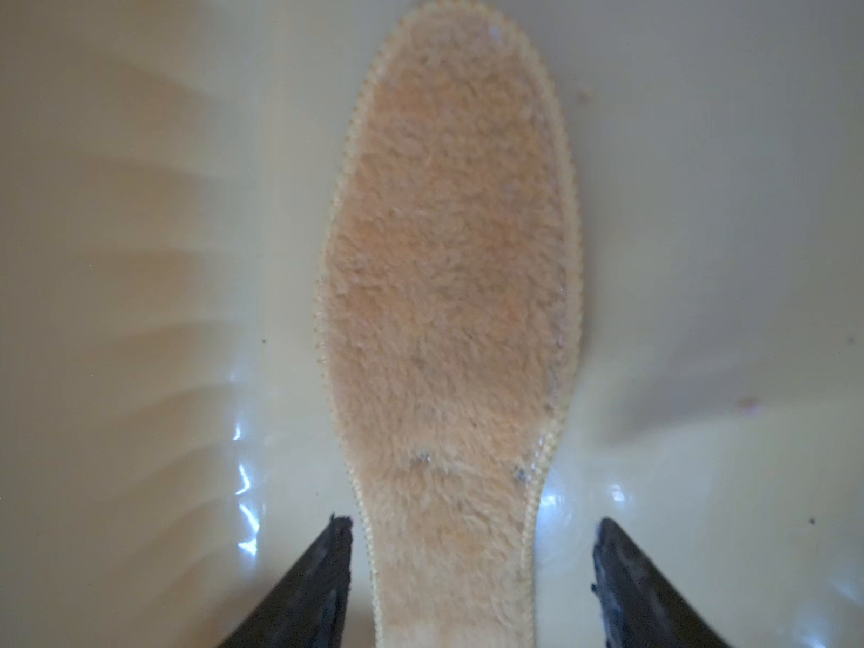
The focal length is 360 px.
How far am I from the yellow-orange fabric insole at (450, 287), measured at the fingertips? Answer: 6.2 centimetres
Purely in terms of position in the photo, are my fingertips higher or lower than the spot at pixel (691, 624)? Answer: higher
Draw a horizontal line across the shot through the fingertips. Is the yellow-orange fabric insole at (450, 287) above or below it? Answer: above
